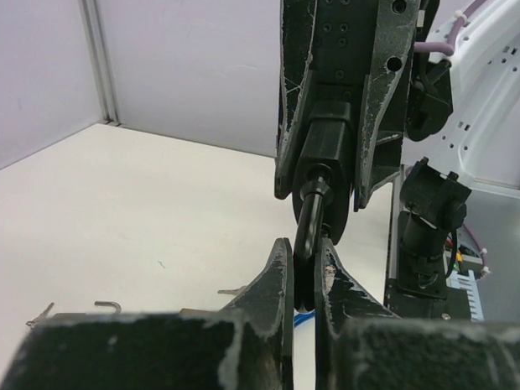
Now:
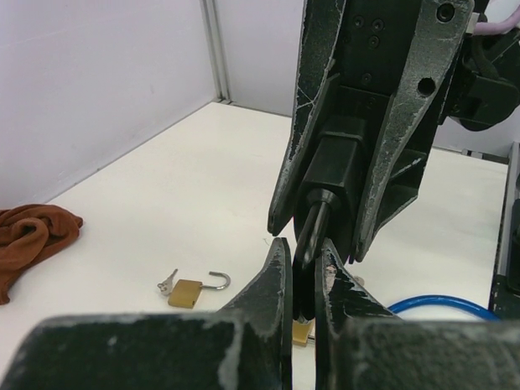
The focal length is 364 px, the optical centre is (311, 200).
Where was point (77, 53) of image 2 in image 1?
out of view
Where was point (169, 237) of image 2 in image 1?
[43, 268]
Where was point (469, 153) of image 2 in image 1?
hidden
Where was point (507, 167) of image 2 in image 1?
[392, 185]
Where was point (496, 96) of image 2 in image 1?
moved
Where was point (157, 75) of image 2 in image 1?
[28, 90]
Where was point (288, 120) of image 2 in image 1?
[185, 142]
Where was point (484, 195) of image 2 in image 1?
[374, 209]
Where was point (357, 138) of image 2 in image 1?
moved
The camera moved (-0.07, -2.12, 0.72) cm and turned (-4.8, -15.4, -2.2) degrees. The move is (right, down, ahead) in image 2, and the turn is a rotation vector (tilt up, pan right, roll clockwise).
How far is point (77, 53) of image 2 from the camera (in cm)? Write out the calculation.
Same point in image 1: out of view, so can't triangulate
Depth by eye ≈ 62.4 cm
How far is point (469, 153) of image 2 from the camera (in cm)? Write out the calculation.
Same point in image 1: hidden, so can't triangulate
Depth by eye ≈ 76.9 cm
